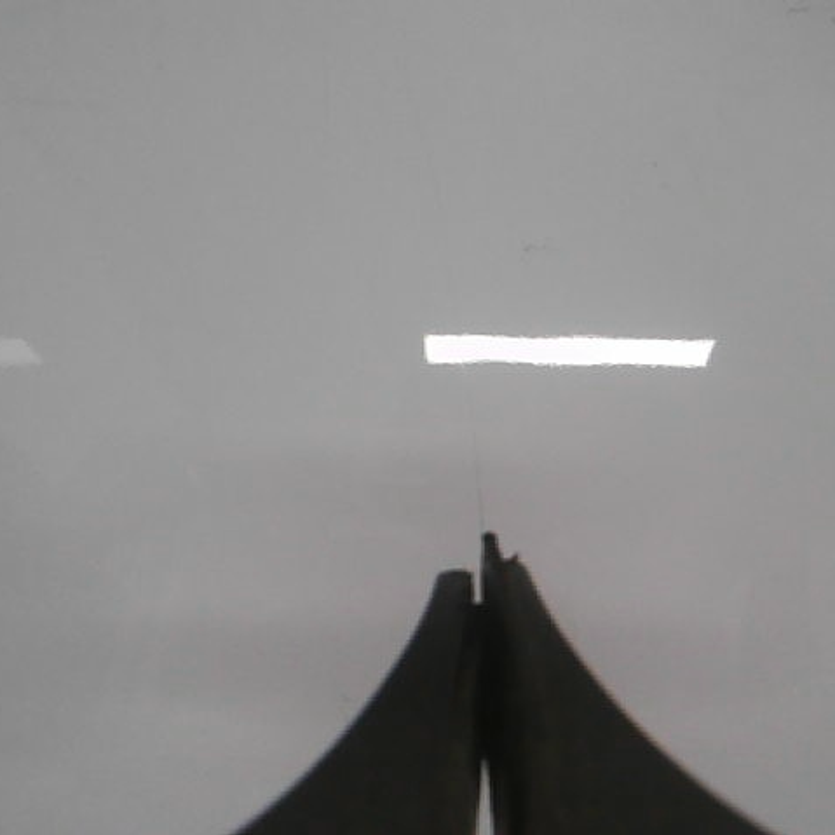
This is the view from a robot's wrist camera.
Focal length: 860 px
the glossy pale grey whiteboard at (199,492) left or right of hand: Left
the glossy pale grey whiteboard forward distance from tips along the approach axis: 192 millimetres
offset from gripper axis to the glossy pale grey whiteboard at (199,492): 106 millimetres left / 76 millimetres down
